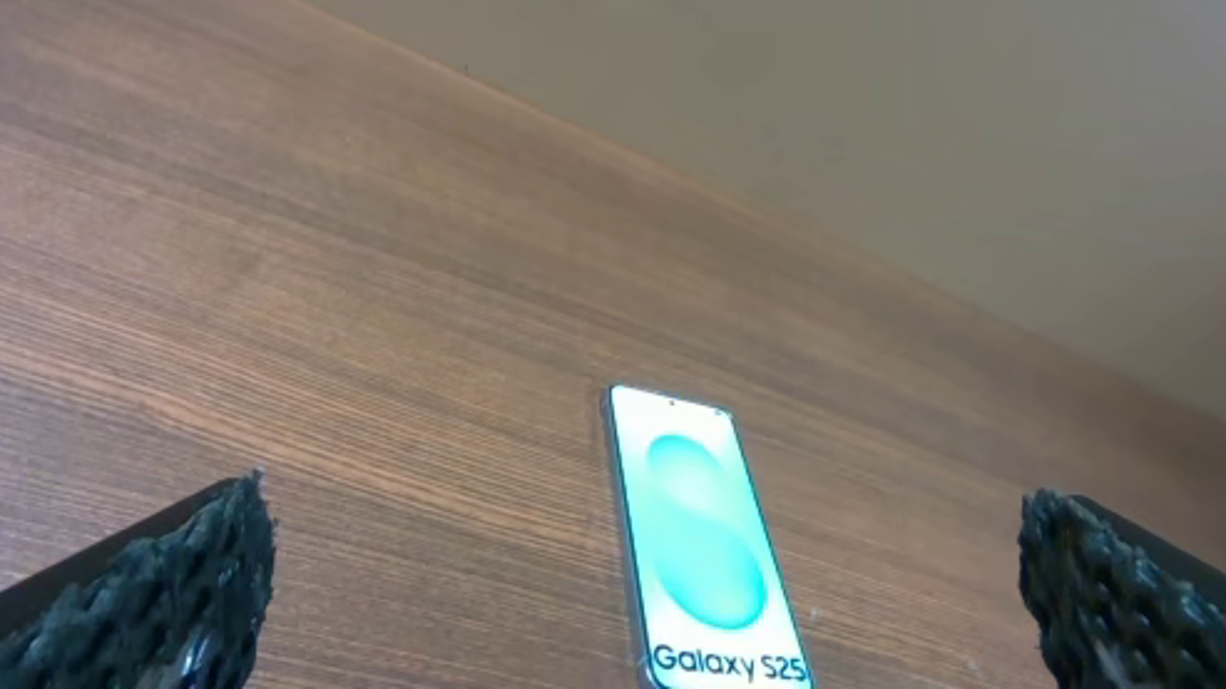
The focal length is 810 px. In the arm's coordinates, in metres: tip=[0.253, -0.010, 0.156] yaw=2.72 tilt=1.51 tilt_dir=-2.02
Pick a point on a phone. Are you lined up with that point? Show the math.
Phone: at (717, 623)
Spot straight below the gripper: below the image
Error right in the image ≈ 0.106 m
Error up in the image ≈ 0.123 m
Image right, in the arm's axes = (cos(yaw), sin(yaw)) = (cos(2.72), sin(2.72)) = (-0.912, 0.409)
Image up, in the arm's axes = (-sin(yaw), cos(yaw)) = (-0.409, -0.912)
Move = error right * image right + error up * image up = 0.106 * (-0.912, 0.409) + 0.123 * (-0.409, -0.912) = (-0.147, -0.069) m
Target = tip + move = (0.253, -0.010) + (-0.147, -0.069) = (0.106, -0.079) m
Distance to move = sqrt((-0.147)^2 + (-0.069)^2) = 0.162 m
Lined up (within 0.02 m)? 0.162 >= 0.02, so no
